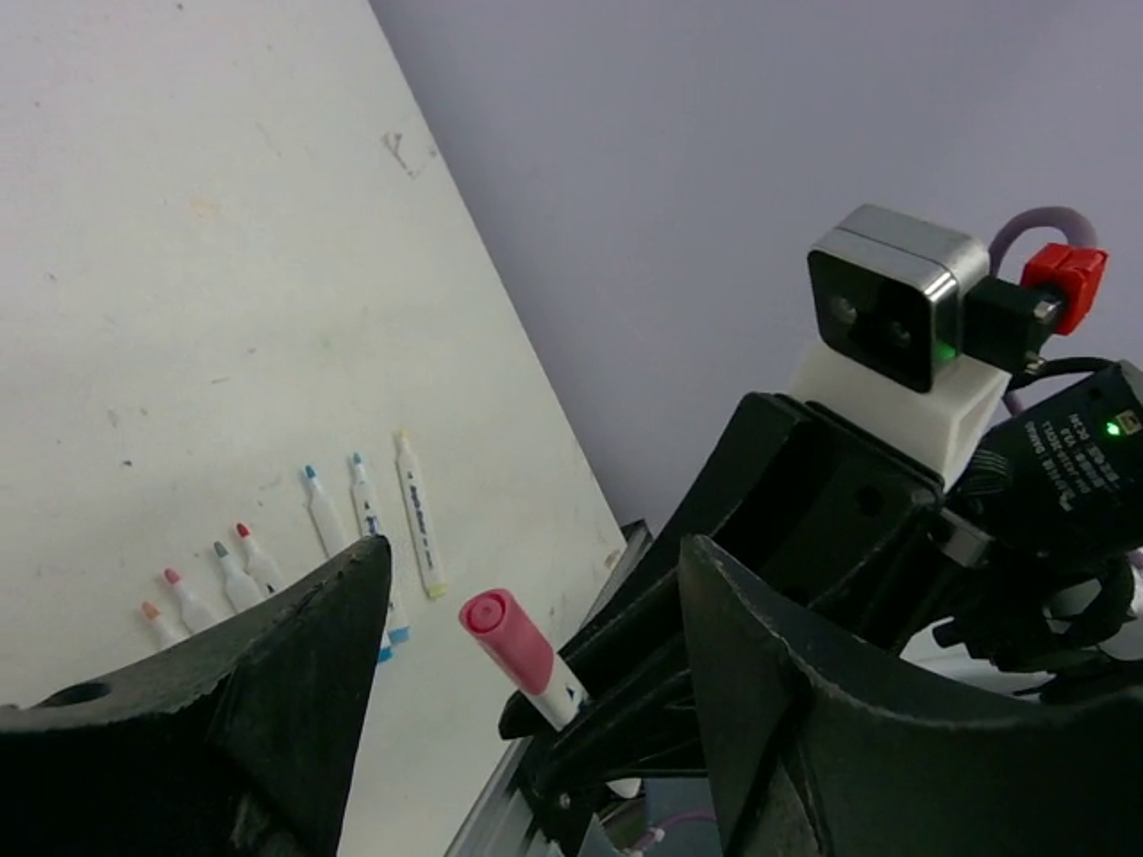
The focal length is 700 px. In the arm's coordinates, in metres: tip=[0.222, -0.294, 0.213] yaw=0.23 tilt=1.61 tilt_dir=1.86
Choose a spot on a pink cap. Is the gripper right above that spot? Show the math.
Pink cap: pixel (497, 624)
Going straight down, the gripper lands at: (28, 758)
Gap right in the picture ~ 0.002 m
Gap up in the picture ~ -0.012 m (measured in the arm's xy plane; from this camera angle, the point appears above the landing spot)
Picture right, in the arm's axes = (cos(yaw), sin(yaw)) = (cos(0.23), sin(0.23)) = (0.974, 0.228)
Picture up, in the arm's axes = (-sin(yaw), cos(yaw)) = (-0.228, 0.974)
Move = gap right * picture right + gap up * picture up = 0.002 * (0.974, 0.228) + (-0.012) * (-0.228, 0.974) = (0.005, -0.011) m
Goal = tip + move = (0.222, -0.294) + (0.005, -0.011) = (0.227, -0.305) m
Distance to move = sqrt(0.005**2 + (-0.011)**2) = 0.012 m
Lined up (within 0.02 m)? 0.012 < 0.02, so yes
